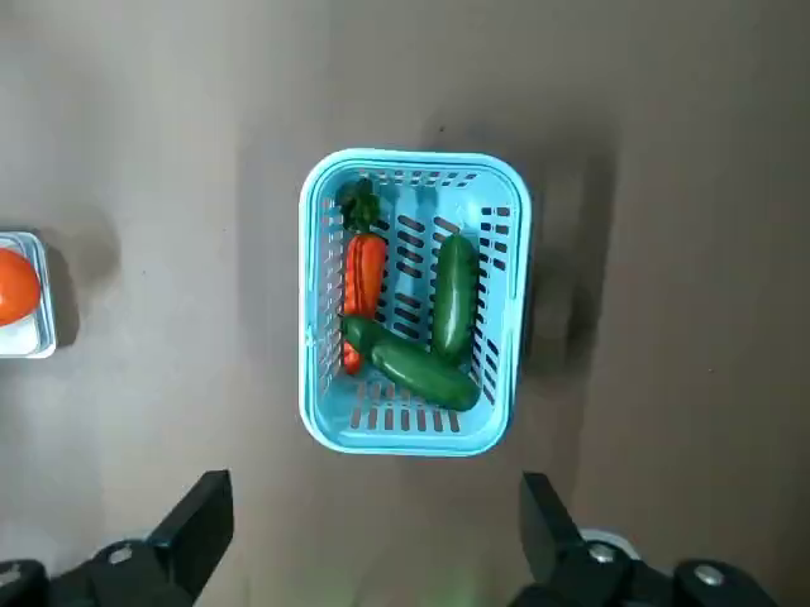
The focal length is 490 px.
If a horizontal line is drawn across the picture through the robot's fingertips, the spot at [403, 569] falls below it.
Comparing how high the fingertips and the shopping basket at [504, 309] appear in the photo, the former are lower.
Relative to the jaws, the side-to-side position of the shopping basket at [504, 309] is 0.098 metres right.
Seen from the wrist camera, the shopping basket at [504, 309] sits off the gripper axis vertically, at 0.016 metres up.
